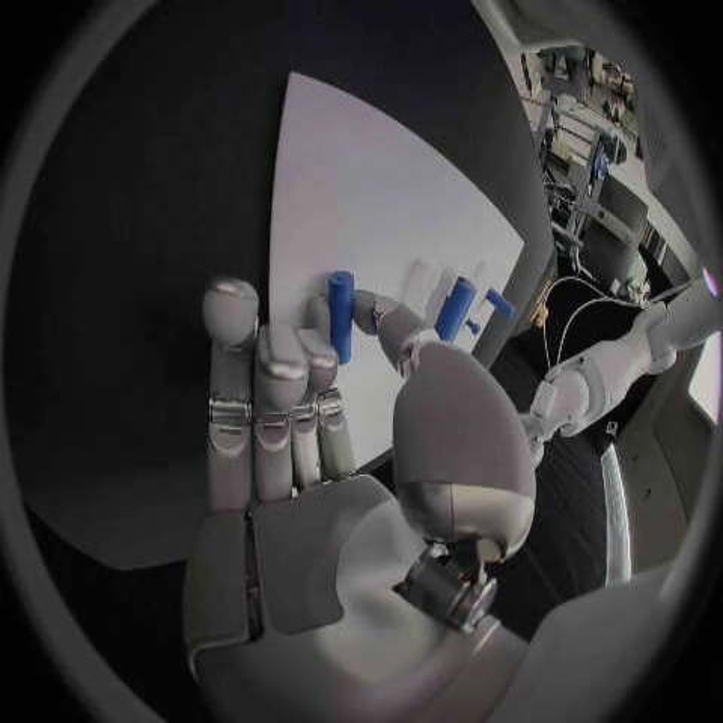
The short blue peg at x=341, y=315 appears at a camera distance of 126 mm.
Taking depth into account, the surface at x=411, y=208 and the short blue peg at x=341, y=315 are 79 mm apart.
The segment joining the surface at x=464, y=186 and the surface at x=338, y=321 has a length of 144 mm.
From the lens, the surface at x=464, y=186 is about 134 mm away.
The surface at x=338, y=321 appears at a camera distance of 129 mm.
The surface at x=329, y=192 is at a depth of 92 mm.
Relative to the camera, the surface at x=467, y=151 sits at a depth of 117 mm.
